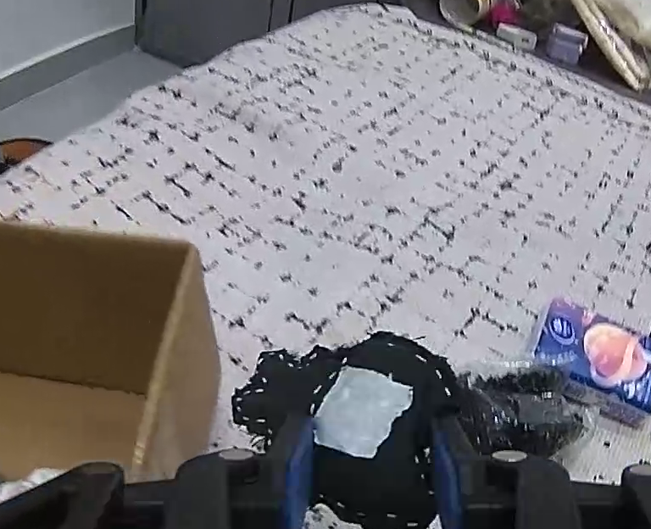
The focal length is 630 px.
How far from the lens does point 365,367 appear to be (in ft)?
0.528

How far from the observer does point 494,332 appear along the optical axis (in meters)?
0.333

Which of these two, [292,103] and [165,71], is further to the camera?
[165,71]

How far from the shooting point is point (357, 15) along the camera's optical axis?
67.7cm

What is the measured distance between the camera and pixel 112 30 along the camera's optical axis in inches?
61.01

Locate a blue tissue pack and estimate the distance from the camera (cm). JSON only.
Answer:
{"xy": [602, 362], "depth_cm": 29.4}

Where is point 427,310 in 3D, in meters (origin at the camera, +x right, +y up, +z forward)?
(0.056, -0.025, 0.342)

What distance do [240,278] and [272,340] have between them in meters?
0.050

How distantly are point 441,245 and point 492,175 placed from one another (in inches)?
4.51

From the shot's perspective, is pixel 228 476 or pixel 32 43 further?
pixel 32 43

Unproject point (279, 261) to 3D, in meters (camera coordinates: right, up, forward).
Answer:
(-0.027, 0.002, 0.367)

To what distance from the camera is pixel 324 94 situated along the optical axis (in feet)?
1.706

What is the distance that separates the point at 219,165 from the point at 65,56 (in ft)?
4.108

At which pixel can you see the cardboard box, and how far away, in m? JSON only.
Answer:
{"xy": [59, 307], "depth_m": 0.249}

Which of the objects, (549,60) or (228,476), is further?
(549,60)

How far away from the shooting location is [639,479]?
0.292 ft

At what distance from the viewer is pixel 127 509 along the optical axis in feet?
0.298

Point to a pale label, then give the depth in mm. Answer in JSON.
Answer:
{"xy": [369, 425], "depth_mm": 147}

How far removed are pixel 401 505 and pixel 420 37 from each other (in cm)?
60.3

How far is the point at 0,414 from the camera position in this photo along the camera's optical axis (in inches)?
10.31
